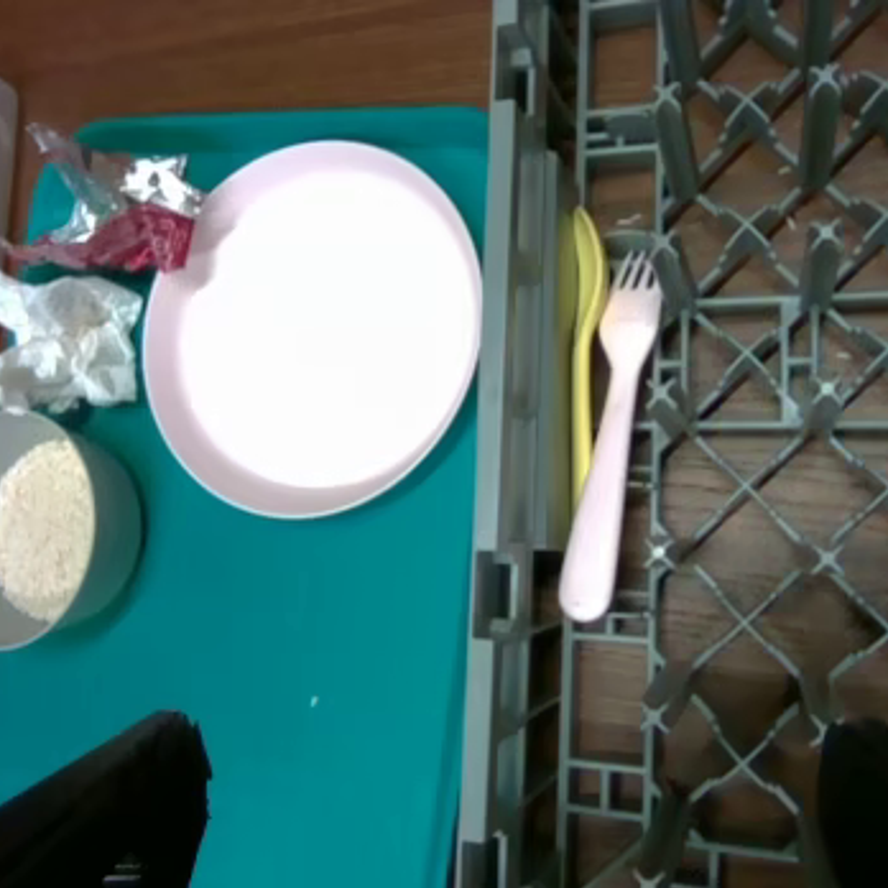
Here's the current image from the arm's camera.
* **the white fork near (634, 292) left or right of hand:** right
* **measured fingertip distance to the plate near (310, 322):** 355 mm
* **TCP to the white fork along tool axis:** 266 mm
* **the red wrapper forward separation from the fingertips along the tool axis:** 352 mm
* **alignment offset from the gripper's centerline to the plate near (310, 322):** 104 mm left and 42 mm down
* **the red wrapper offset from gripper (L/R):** 189 mm left
